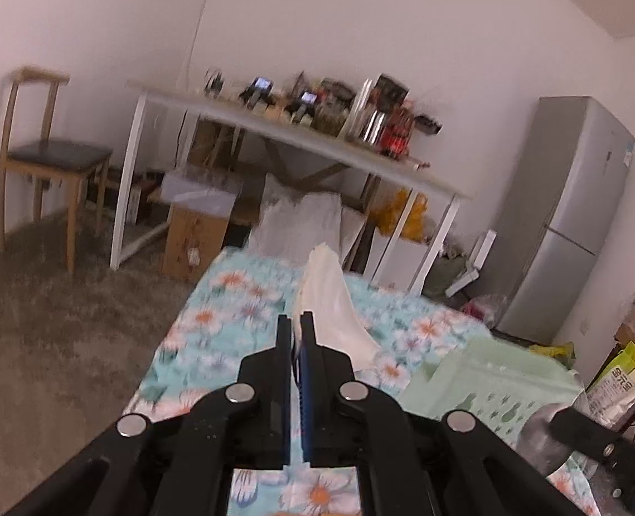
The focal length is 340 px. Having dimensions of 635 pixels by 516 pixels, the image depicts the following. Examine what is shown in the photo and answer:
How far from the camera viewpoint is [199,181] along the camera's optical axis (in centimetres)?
125.4

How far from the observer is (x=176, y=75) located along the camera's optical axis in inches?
77.40

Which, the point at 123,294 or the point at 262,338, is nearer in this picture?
the point at 262,338

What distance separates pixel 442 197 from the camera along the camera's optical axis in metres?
1.03

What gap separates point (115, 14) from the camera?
3.712 ft

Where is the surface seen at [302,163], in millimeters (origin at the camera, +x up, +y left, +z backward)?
(584, 89, -2077)

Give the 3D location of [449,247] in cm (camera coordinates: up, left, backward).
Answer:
(6.0, -87.8, -217.1)

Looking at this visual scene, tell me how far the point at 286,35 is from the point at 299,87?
0.54 m

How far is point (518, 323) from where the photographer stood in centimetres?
192.4

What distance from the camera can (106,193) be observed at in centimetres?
146.9

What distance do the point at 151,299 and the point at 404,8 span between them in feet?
7.54

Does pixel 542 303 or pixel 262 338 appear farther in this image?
pixel 542 303

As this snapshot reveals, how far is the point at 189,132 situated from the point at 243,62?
836mm

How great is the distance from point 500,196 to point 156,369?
252.0 cm

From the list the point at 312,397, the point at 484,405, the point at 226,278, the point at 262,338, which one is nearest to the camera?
the point at 312,397

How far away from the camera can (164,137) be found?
2088mm

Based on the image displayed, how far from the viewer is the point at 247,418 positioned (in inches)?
2.86

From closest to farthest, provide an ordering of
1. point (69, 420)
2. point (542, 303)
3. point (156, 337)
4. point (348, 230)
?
point (69, 420) → point (156, 337) → point (348, 230) → point (542, 303)

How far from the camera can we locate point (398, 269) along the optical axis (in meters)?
1.93

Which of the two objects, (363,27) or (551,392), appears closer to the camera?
(551,392)

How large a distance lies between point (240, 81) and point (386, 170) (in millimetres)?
1528

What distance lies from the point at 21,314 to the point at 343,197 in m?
1.64

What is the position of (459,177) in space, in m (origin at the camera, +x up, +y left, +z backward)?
(0.547, -0.995, -2.196)
